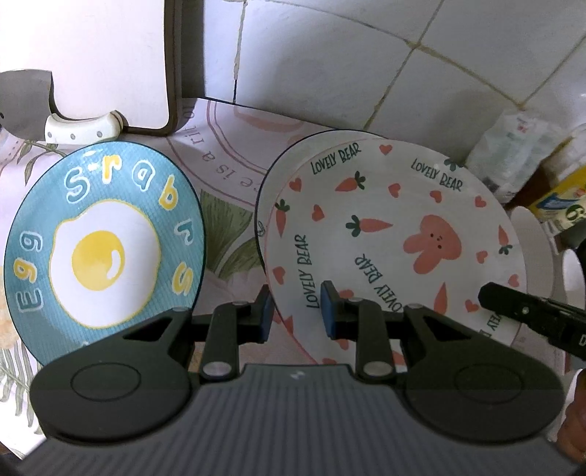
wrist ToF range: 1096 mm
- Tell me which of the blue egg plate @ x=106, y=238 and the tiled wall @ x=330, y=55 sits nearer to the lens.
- the blue egg plate
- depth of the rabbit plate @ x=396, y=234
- 188 mm
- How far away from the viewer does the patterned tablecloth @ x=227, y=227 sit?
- 212 mm
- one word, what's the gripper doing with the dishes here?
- Stacking
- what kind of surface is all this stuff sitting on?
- It's sitting on a surface with a leafy printed covering, up against a tiled wall.
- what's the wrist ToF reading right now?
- The wrist ToF reads 1096 mm.
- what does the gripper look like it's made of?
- It looks like black plastic.
